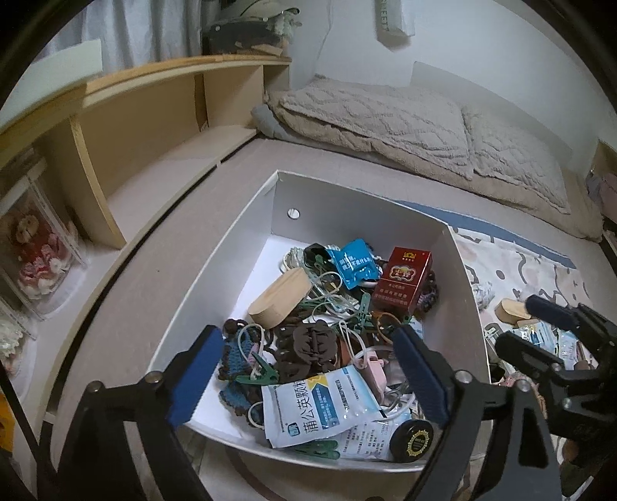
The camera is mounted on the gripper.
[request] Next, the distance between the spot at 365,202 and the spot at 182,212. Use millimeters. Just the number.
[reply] 354
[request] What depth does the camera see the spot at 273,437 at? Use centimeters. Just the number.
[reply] 15.3
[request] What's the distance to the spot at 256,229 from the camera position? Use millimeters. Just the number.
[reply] 295
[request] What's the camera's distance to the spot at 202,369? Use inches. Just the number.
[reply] 3.3
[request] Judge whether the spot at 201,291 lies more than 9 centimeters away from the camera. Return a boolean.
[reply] True
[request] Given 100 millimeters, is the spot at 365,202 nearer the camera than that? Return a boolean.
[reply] False
